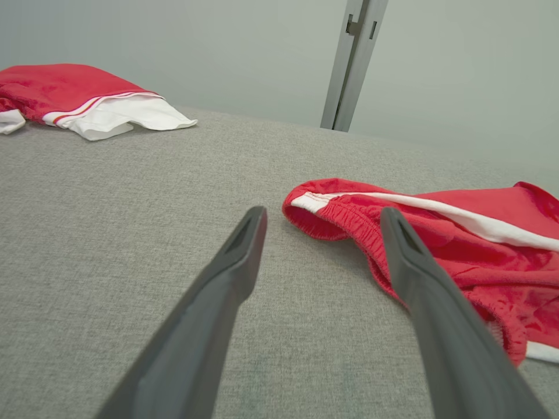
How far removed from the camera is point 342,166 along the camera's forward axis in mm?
316

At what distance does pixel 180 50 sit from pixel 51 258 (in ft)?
1.823

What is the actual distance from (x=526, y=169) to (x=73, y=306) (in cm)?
58.5

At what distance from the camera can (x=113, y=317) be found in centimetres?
16.9

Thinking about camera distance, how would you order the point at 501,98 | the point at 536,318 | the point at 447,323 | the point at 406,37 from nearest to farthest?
the point at 447,323 < the point at 536,318 < the point at 406,37 < the point at 501,98

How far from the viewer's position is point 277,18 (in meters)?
0.564

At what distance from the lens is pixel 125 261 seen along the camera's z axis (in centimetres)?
19.5

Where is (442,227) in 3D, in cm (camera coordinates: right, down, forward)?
(11.2, 1.2, 18.4)

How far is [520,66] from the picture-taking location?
23.73 inches

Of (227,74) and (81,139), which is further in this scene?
(227,74)

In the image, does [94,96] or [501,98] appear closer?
[94,96]

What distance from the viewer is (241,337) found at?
0.166 m

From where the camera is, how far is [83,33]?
0.588 m

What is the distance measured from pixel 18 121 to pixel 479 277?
0.427 metres

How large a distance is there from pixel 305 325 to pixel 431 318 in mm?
120

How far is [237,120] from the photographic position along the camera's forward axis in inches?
15.56

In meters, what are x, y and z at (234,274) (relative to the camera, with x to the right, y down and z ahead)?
(-0.012, 0.018, 0.080)
